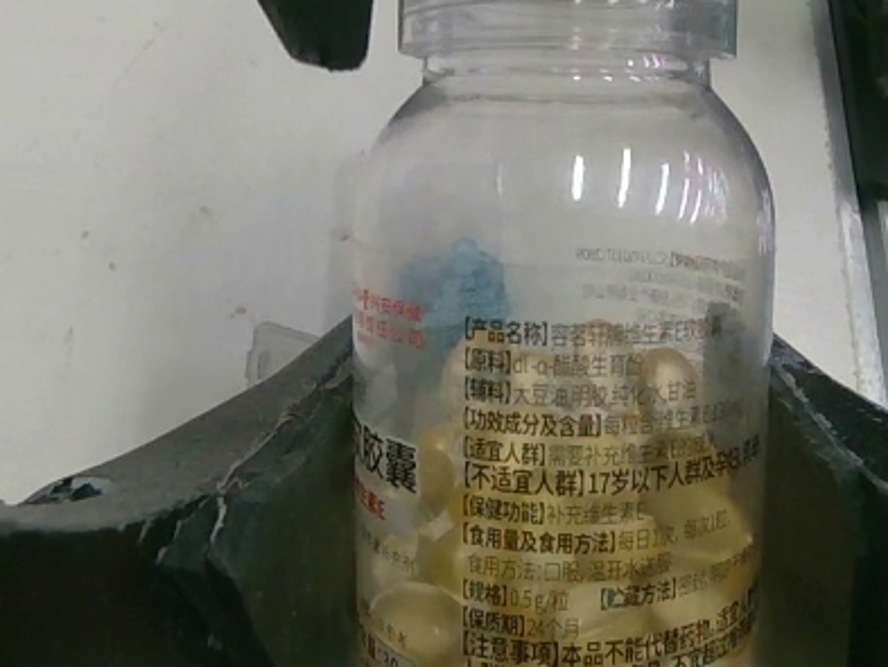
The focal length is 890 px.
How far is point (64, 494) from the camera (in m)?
0.072
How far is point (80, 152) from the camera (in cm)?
32.1
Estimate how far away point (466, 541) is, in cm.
8.8
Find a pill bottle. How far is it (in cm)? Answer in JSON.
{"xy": [566, 170], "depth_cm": 8.9}
